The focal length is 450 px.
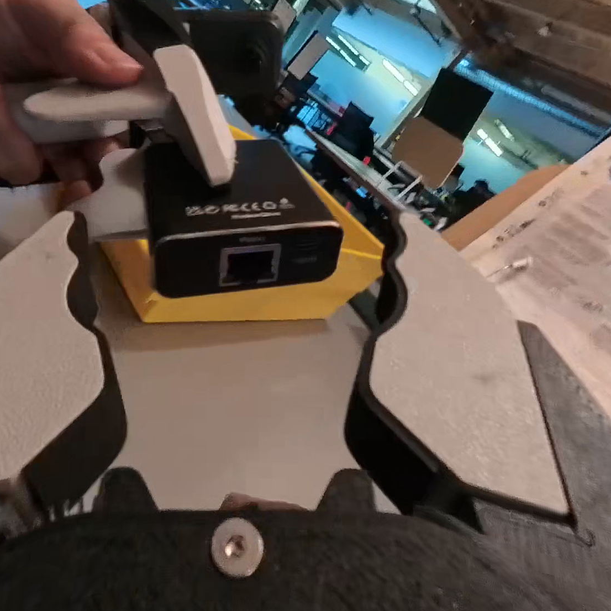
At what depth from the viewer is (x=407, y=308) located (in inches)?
3.72

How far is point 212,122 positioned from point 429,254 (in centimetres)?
7.1

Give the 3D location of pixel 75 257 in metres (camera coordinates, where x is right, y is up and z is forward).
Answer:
(-0.053, 0.011, 0.096)

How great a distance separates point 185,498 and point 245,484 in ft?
0.142

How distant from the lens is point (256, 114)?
3703 millimetres

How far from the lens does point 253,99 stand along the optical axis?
3.598 m

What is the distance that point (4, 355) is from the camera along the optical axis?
7.3 cm

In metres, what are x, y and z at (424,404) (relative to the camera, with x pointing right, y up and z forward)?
(0.018, -0.015, 0.077)

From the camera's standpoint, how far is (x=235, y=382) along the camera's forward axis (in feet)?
1.065

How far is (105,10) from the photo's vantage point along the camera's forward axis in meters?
0.170

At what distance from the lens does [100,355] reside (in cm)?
7.5

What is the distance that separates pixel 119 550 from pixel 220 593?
12mm

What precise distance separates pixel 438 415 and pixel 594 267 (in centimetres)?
48.7

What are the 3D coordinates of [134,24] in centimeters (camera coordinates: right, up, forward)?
(-6.3, 10.5, 14.4)

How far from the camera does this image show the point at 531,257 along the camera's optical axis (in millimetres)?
501

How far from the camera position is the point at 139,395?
0.833ft
